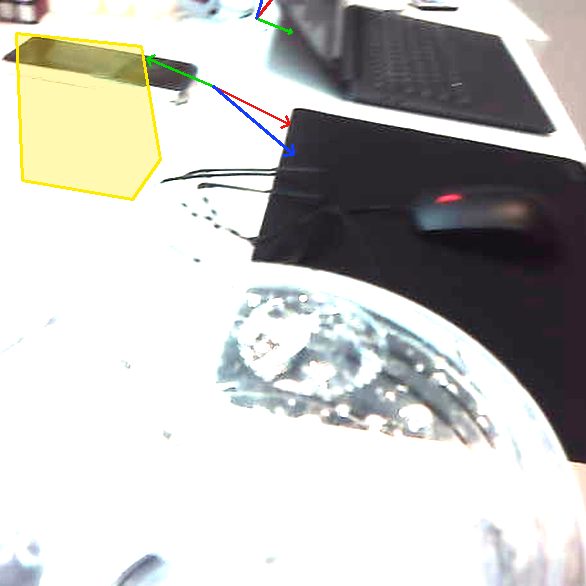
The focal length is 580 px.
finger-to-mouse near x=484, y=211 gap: 0.351 metres
